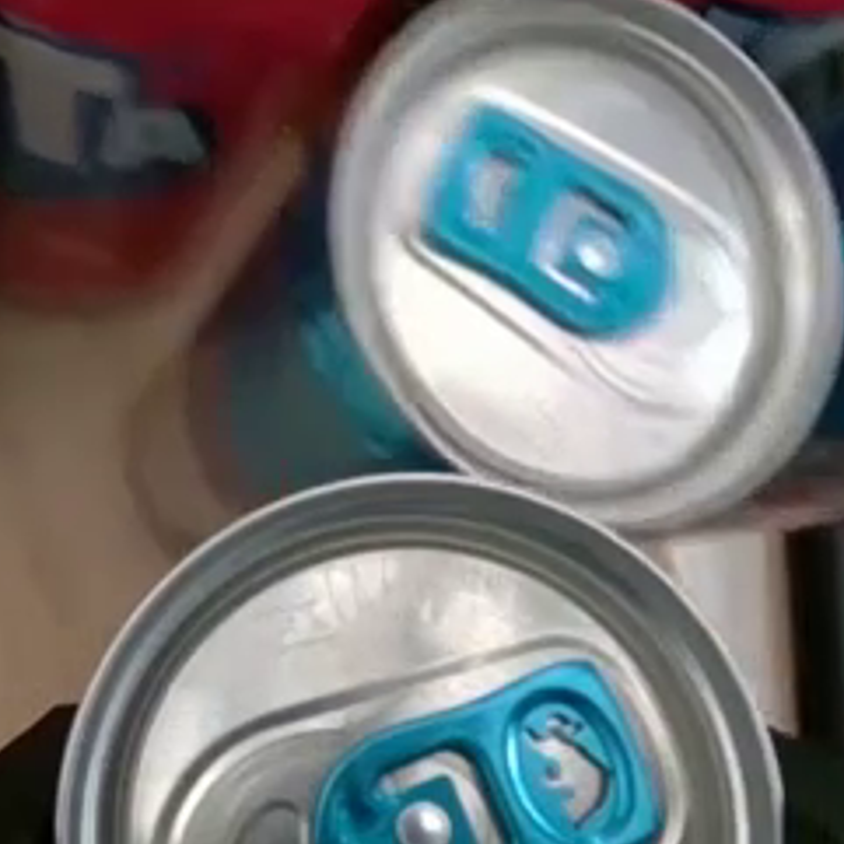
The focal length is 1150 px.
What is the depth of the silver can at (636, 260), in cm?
11.3
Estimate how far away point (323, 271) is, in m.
0.107
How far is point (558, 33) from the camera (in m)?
0.108
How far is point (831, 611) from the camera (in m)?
0.317
